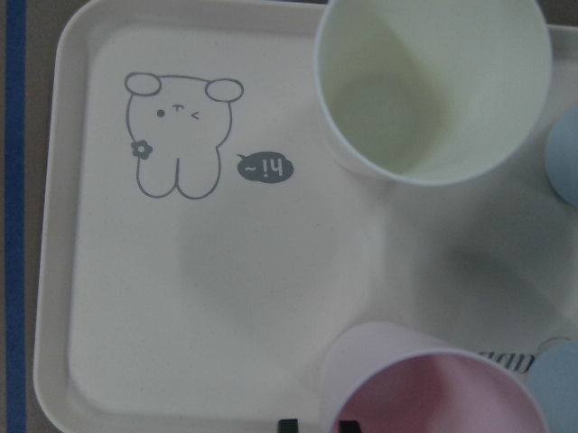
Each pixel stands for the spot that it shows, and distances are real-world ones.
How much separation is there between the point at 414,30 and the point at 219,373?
0.185 metres

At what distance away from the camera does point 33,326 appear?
0.214 metres

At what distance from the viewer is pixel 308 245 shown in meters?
0.214

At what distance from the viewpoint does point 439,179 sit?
13.6 cm

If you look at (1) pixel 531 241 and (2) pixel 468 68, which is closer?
(2) pixel 468 68

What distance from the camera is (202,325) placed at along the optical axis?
0.213m

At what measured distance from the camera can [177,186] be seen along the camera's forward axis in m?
0.212

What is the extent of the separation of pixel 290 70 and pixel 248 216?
0.252 ft

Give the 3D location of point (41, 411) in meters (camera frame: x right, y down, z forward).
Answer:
(-0.127, 0.099, 0.214)

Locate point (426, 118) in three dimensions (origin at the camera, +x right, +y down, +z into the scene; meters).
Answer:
(0.070, -0.051, 0.214)

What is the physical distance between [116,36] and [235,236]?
0.384ft

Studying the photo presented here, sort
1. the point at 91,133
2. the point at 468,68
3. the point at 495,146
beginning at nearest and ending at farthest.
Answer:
the point at 495,146 → the point at 468,68 → the point at 91,133

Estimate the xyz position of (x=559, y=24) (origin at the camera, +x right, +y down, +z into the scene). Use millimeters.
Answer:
(144, -104, 222)

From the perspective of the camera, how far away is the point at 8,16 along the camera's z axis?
213mm

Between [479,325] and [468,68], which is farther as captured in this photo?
[479,325]

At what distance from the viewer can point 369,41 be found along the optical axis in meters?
0.193

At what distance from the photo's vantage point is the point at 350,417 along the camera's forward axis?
0.222 meters

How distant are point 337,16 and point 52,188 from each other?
157 mm

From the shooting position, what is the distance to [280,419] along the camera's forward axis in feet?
0.702

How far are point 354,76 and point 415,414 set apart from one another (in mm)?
179

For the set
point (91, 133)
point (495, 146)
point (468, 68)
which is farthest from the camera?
point (91, 133)

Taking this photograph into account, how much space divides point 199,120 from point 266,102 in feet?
0.116
